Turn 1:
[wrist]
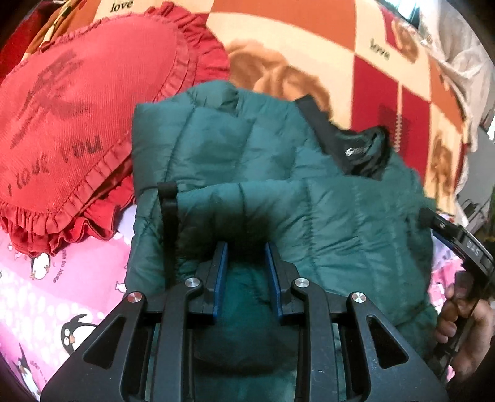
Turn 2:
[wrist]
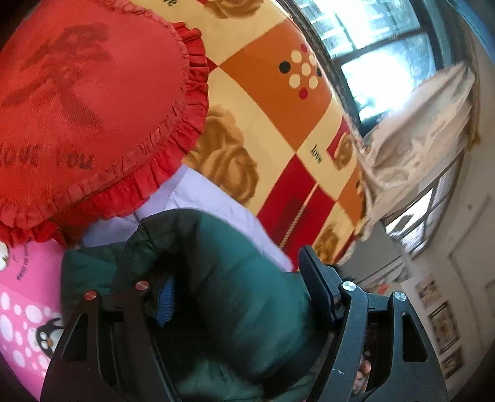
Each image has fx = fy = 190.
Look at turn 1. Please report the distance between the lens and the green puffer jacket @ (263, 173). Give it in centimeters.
14.1cm

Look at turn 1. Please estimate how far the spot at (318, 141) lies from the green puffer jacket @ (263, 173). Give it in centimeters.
10.5cm

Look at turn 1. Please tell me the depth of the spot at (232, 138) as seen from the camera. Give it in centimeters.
14.3cm

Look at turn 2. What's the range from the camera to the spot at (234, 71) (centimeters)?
28.8cm

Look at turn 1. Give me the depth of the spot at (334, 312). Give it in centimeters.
6.3cm

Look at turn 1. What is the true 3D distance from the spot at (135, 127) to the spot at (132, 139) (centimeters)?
1.1cm

